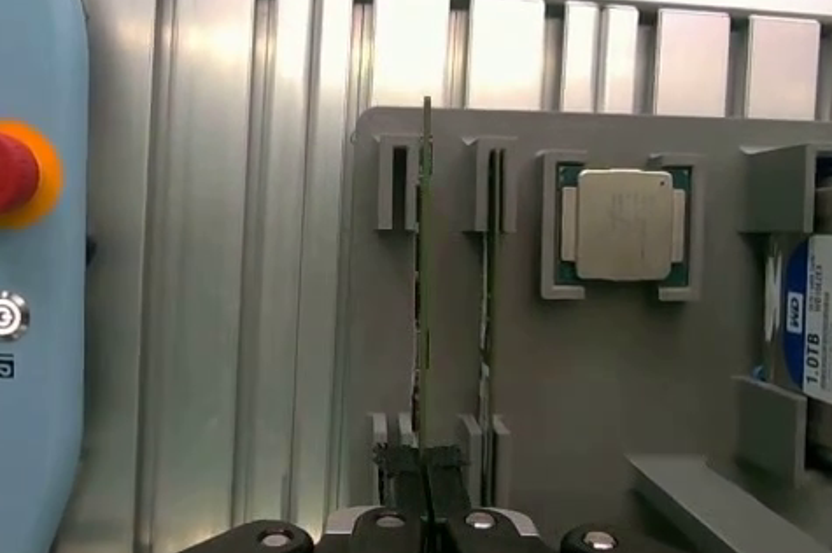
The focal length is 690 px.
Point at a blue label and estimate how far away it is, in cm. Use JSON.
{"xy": [796, 286], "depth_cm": 25.9}
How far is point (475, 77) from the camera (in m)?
0.28
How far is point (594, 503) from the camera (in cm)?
28.4
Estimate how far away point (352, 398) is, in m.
0.28
